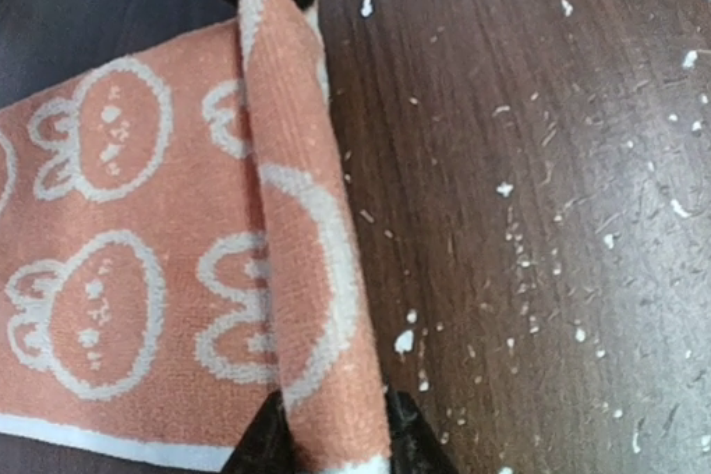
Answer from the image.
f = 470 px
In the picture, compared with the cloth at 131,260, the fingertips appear lower.
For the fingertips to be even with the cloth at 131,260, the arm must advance 1.4 in.
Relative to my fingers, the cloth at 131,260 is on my left.
